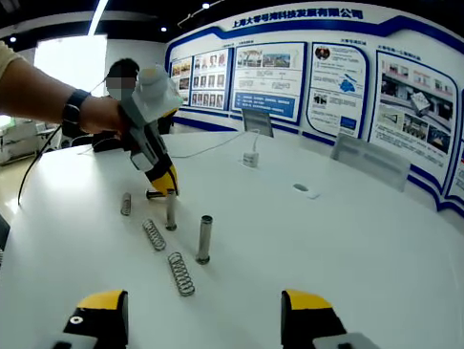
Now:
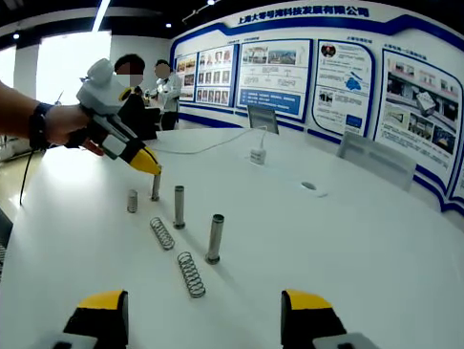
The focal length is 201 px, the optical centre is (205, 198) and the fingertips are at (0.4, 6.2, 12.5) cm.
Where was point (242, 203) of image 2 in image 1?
[235, 205]
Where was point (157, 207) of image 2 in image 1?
[149, 210]
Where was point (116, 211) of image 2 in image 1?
[111, 214]
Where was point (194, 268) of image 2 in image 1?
[184, 267]
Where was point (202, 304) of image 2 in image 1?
[193, 303]
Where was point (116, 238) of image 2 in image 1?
[111, 240]
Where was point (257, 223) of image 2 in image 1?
[248, 224]
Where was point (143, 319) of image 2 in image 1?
[140, 319]
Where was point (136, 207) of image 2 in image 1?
[129, 210]
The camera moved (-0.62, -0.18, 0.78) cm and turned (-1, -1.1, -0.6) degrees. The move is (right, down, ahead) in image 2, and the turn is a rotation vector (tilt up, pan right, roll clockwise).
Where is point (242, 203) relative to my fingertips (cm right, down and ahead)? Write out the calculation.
Same point in image 1: (235, 205)
Lens distortion: small
With the camera's turn undone = (235, 205) rotated by (1, 1.1, 0.6) degrees = (239, 202)
Disparity in x = 239 - 242 = -3 px, too small to triangulate
Depth by eye ~ 33.9 cm
Right of the camera = (x - centre x) * depth / focal length = (242 - 205) * 33.9 / 201 = 6.2 cm
Down from the camera = (y - centre y) * depth / focal length = (203 - 198) * 33.9 / 201 = 0.8 cm
From the fingertips = (right, down, depth) - fingertips = (6.2, 0.8, 33.9) - (0.4, 6.2, 12.5) = (5.8, -5.4, 21.4) cm
Would closing now pinch that exact spot? no
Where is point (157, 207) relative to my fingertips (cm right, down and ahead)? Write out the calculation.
Same point in image 1: (149, 210)
Lens distortion: small
With the camera's turn undone = (149, 210) rotated by (1, 1.1, 0.6) degrees = (153, 206)
Disparity in x = 153 - 157 = -4 px, too small to triangulate
Depth by eye ~ 30.7 cm
Right of the camera ~ -7.5 cm
Down from the camera ~ 1.5 cm
From the fingertips = (right, down, depth) - fingertips = (-7.5, 1.5, 30.7) - (0.4, 6.2, 12.5) = (-7.9, -4.7, 18.2) cm
Would closing now pinch that exact spot? no
